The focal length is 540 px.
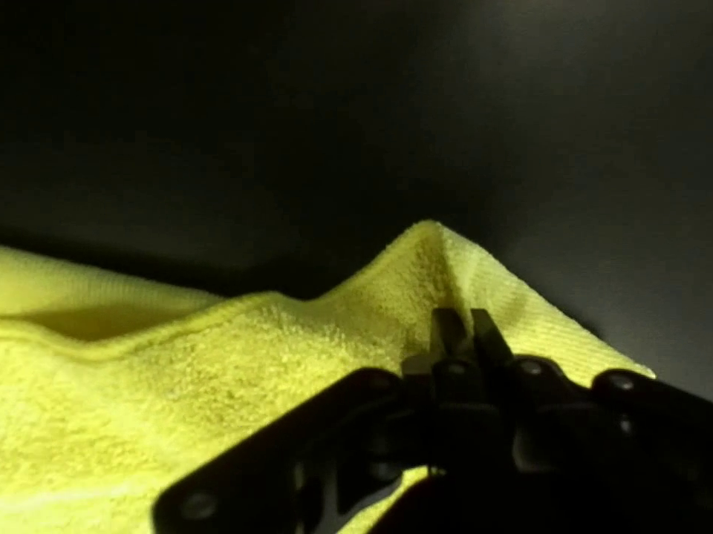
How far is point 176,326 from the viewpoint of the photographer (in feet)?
0.567

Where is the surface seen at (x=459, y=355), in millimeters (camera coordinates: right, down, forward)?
(26, 23, 139)

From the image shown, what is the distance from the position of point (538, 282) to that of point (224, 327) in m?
0.106

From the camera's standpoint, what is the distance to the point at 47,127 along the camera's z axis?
17.3 cm

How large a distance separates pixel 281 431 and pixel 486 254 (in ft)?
0.327

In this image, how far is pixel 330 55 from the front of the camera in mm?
171

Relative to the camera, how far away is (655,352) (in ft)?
0.630

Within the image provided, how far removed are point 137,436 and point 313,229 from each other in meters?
0.088

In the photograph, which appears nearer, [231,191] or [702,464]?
[702,464]

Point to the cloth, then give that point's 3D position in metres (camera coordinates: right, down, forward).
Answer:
[182,415], at (-0.056, 0.048, 0.175)

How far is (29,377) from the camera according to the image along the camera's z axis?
6.79 inches

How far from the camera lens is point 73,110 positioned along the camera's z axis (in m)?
0.172

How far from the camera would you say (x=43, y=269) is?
0.175m

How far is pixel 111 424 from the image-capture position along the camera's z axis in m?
0.176

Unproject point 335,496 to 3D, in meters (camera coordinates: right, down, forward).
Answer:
(-0.004, 0.047, 0.112)

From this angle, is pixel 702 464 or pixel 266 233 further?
pixel 266 233

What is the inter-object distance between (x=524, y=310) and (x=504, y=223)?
0.030 meters
